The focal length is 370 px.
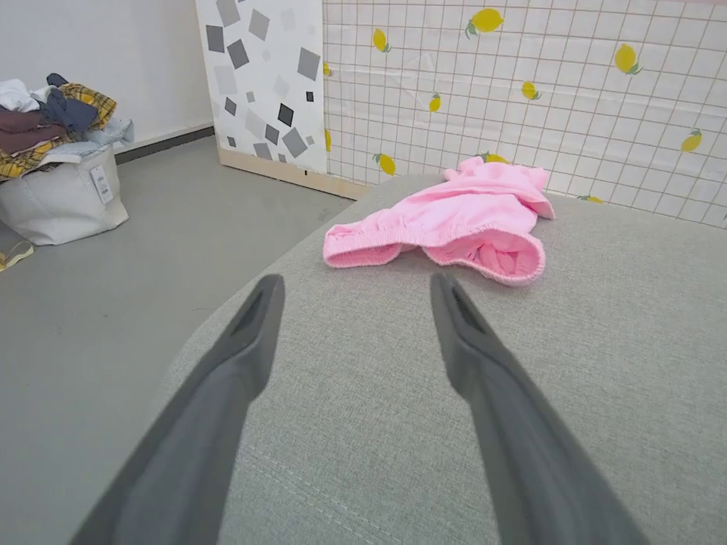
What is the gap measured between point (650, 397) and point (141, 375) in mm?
775

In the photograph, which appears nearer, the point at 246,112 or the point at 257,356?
the point at 257,356

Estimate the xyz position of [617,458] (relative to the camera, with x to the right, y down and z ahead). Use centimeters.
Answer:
(15.0, 11.0, 22.4)

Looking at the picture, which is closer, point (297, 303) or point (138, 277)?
point (297, 303)

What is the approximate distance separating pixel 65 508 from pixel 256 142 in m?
1.214

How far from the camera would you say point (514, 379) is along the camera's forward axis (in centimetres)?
7.6

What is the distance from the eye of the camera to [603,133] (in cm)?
86.7

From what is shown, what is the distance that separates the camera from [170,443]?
0.060 meters

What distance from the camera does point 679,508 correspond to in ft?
0.672

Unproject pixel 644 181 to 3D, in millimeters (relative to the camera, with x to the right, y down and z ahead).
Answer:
(658, -214, 878)

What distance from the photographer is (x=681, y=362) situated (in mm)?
271

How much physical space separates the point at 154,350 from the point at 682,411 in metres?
0.822

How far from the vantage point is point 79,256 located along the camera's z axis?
101.4 cm

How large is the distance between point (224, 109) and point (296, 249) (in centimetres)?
121.5

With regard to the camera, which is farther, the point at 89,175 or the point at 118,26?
the point at 118,26

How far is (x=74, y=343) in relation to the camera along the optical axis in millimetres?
756

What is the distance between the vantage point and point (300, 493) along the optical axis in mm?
219

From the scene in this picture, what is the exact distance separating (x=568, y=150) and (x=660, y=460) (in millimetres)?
873

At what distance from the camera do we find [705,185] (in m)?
0.826

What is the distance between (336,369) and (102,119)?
3.783 feet

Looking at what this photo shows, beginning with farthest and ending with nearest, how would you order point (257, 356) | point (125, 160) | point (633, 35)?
point (125, 160) > point (633, 35) > point (257, 356)

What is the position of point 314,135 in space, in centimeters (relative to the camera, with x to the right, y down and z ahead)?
(-16.8, -47.1, 123.4)

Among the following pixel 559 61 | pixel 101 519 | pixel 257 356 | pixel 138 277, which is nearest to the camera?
pixel 101 519
